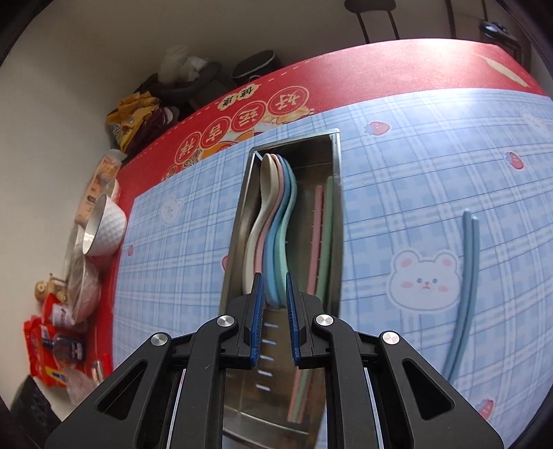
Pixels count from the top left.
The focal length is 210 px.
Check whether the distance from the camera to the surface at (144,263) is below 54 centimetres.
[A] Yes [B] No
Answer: [A]
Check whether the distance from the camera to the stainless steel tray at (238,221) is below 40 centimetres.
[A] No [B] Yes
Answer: [B]
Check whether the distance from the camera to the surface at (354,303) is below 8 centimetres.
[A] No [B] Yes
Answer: [A]
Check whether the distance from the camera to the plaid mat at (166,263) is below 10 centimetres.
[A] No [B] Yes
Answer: [A]
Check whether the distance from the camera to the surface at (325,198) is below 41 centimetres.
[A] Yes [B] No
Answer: [A]
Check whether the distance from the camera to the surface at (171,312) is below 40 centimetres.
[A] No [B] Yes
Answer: [B]
